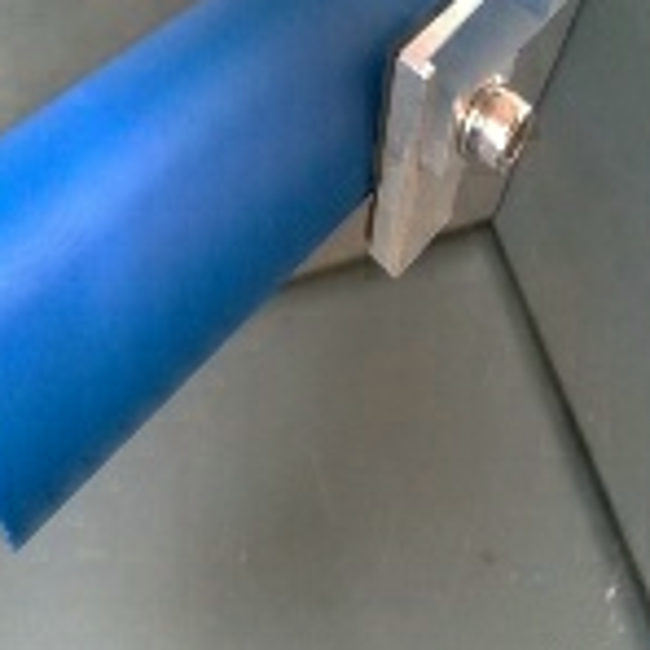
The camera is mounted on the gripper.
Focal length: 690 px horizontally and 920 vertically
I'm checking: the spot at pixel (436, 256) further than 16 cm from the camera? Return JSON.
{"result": true}
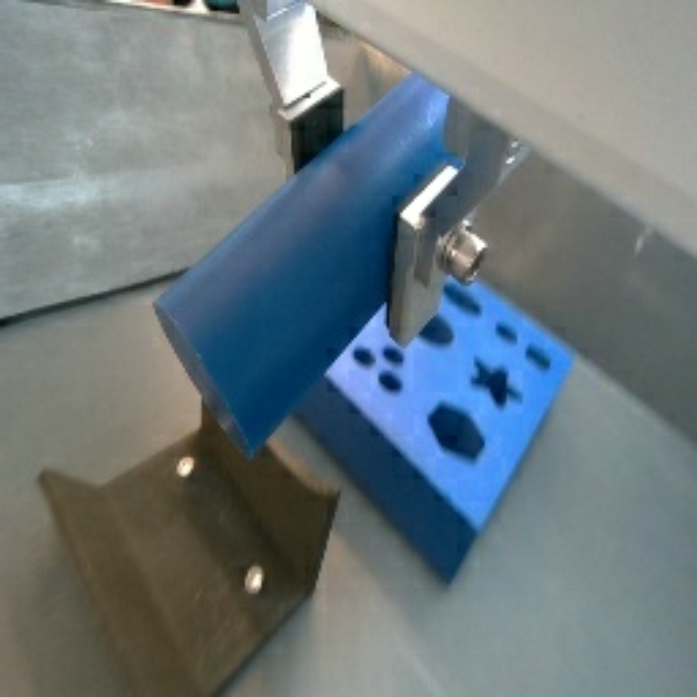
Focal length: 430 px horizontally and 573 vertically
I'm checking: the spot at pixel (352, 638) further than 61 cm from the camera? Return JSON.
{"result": false}
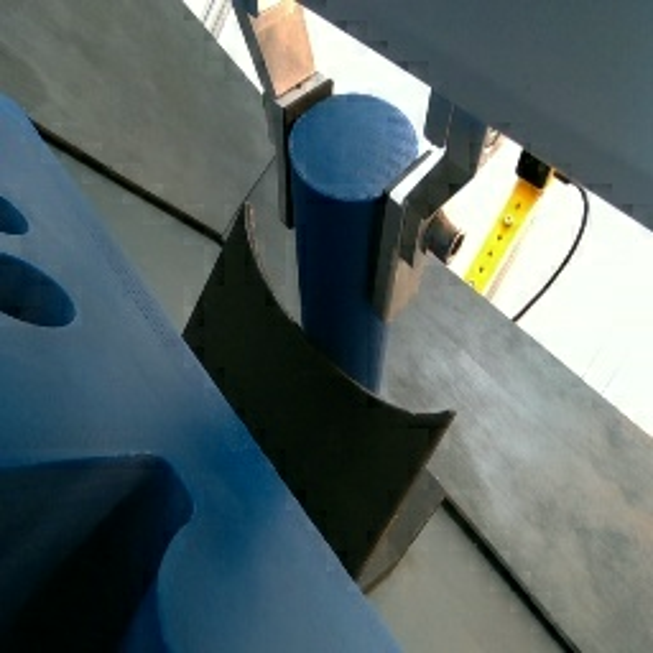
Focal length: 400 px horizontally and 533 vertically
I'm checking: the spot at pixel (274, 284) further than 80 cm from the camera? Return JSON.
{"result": false}
